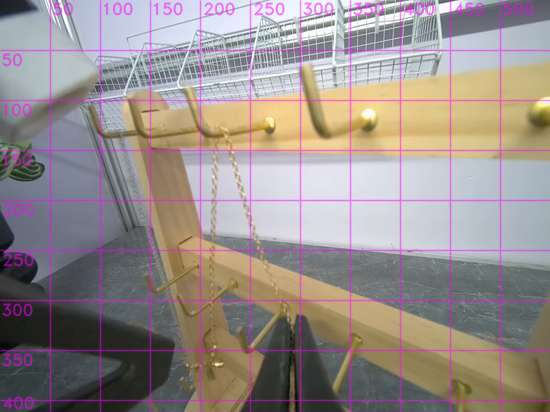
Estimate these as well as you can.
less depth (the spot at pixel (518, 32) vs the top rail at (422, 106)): the top rail at (422, 106)
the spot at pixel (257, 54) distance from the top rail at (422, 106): 43 centimetres
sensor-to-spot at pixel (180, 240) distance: 17 centimetres
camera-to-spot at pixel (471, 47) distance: 32 centimetres
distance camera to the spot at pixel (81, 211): 62 centimetres
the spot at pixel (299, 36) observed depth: 38 centimetres
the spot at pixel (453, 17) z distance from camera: 32 centimetres
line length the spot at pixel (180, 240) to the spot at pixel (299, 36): 37 centimetres
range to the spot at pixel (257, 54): 41 centimetres
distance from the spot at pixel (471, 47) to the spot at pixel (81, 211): 87 centimetres
